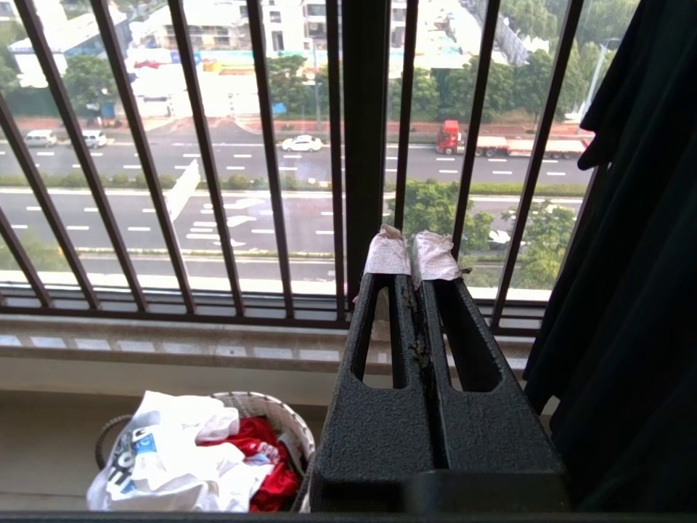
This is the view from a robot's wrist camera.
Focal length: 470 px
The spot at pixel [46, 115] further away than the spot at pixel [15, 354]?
no
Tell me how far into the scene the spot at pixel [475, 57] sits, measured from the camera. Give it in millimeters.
~779 millimetres
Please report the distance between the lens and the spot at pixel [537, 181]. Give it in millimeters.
~922 millimetres
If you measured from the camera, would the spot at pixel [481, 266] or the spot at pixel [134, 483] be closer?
the spot at pixel [134, 483]
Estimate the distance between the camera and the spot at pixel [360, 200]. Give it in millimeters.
~987 millimetres
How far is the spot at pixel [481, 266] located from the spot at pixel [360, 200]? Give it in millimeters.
~330 millimetres
